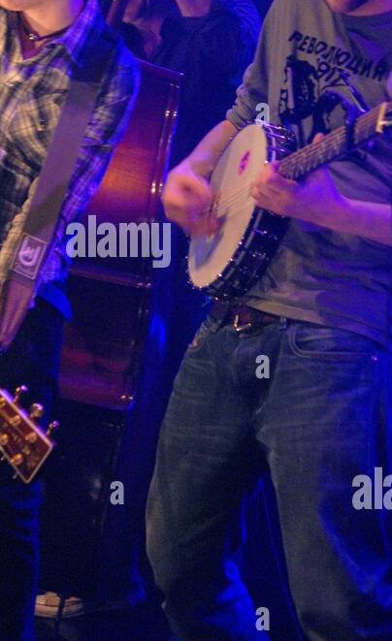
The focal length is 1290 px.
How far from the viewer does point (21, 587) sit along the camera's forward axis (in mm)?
3029

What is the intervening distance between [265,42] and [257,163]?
38 centimetres

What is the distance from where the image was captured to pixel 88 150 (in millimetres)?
2999

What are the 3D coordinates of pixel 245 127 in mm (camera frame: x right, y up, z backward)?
(114, 449, -2994)

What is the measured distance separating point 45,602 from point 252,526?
0.78 meters

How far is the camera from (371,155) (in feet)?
8.90

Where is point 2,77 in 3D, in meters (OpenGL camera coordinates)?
(-0.46, 0.59, -3.06)

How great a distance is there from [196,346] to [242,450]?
0.27m

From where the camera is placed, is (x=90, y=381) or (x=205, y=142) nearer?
(x=205, y=142)

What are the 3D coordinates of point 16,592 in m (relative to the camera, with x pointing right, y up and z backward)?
(-0.42, -0.64, -3.02)

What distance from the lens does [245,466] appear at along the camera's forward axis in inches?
115

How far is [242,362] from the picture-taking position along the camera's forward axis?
2.81 meters

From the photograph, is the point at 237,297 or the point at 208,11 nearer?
the point at 237,297

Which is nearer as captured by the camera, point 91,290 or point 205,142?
point 205,142

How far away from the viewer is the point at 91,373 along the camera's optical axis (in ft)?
12.3

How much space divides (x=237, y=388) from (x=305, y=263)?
0.32 metres

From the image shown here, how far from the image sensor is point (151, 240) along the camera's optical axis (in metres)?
3.79

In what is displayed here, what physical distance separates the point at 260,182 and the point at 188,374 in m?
0.59

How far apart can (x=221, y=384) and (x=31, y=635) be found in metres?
0.80

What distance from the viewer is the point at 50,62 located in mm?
3036

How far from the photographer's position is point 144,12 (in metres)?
4.16
